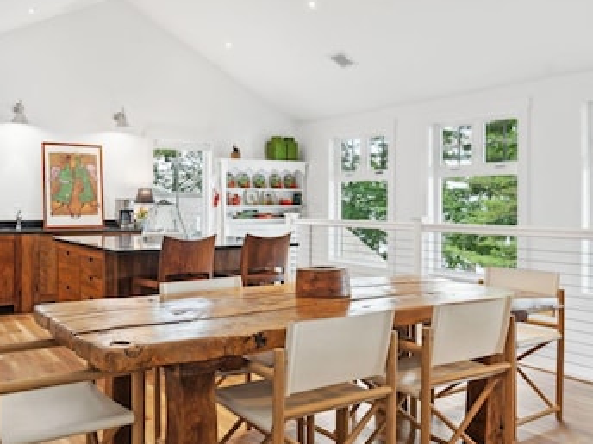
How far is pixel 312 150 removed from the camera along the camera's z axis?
28.5 feet

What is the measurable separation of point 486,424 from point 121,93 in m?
5.93

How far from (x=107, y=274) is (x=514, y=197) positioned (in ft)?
12.9

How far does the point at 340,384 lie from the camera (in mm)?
2318

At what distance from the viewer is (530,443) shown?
306cm

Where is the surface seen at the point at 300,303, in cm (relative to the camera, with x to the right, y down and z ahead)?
(1, 32, 256)

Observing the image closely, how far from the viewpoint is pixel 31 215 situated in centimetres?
688

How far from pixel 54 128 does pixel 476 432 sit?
5.73 m

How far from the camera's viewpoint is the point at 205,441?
2.02 meters

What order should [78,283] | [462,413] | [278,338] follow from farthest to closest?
[78,283] → [462,413] → [278,338]

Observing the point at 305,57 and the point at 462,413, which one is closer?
the point at 462,413

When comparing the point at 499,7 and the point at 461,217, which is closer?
the point at 499,7

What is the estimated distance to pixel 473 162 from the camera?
21.8ft

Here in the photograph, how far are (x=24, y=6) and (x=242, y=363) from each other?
14.7ft

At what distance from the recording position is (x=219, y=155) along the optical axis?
8250mm

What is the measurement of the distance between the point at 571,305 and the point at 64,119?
5.44 m

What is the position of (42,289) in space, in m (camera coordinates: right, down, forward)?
(-2.52, 0.67, 6.32)

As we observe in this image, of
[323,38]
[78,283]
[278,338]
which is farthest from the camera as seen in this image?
[323,38]

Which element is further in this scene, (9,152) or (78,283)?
(9,152)

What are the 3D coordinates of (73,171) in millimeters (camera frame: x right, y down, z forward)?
(-2481, -565, 7095)

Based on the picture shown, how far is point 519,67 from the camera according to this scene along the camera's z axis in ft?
19.2

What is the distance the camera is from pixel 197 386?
200 cm

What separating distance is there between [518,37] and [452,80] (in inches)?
40.1
